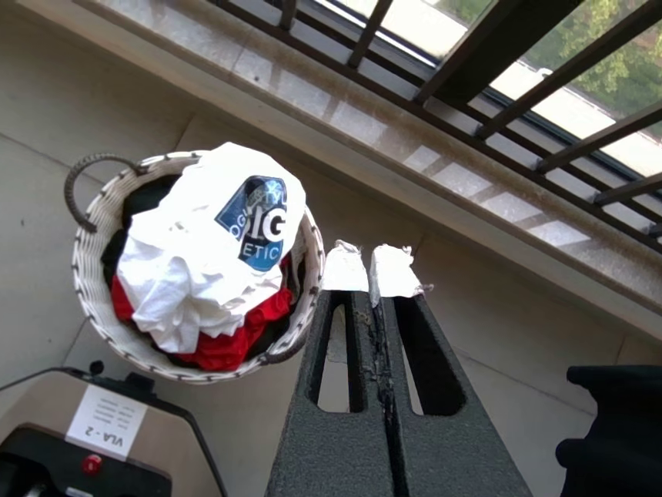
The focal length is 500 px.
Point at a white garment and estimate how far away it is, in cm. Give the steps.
Pixel: (207, 247)
Endpoints: (134, 320), (291, 174)
Apparent span = sqrt((291 - 134)^2 + (320 - 174)^2) = 214 px
Real span: about 30.9 cm
Distance from the camera = focal length * real span / apparent span = 500 * 30.9 / 214 = 72.2 cm
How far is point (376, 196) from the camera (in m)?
1.214
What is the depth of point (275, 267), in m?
0.764
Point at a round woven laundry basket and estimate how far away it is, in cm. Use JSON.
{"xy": [97, 222], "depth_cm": 80.2}
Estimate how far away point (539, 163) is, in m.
0.923
